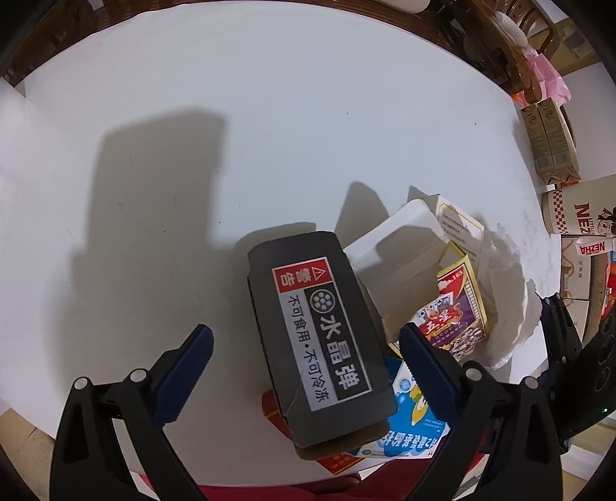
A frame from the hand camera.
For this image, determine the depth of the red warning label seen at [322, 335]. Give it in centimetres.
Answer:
10.0
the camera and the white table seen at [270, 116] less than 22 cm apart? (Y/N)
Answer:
Y
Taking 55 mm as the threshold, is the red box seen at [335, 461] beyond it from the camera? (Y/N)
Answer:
Y
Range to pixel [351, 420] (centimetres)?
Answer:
8.3
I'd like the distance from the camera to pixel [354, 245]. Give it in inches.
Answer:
5.3
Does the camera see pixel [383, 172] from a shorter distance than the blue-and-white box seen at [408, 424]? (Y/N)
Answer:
N
